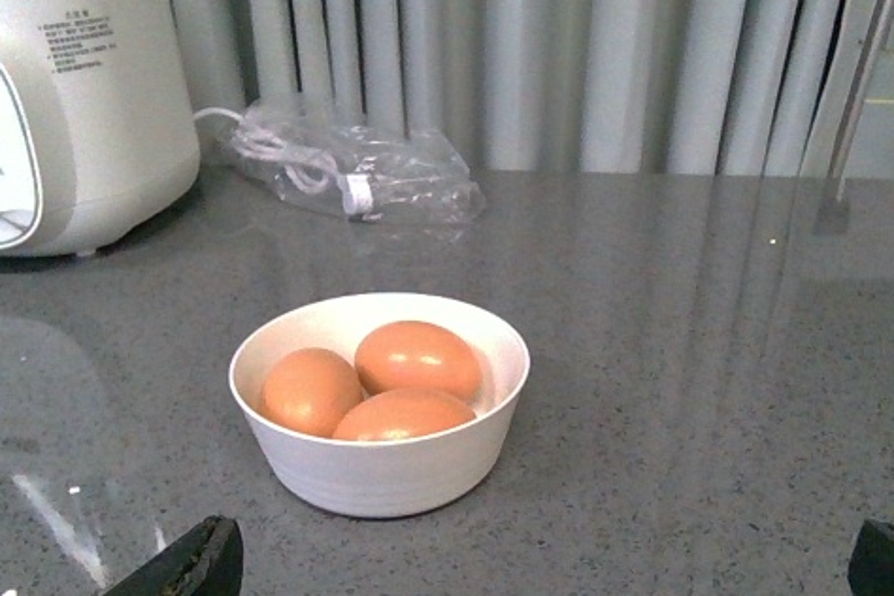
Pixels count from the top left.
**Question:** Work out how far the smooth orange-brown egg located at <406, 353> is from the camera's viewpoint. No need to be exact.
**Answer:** 322 millimeters

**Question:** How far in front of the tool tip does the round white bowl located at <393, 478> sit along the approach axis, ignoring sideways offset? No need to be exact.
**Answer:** 135 millimeters

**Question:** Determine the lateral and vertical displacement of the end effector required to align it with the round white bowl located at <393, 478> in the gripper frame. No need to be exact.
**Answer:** 36 millimeters left, 95 millimeters down

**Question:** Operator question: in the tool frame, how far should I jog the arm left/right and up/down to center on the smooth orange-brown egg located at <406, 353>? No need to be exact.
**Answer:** 37 millimeters left, 84 millimeters down

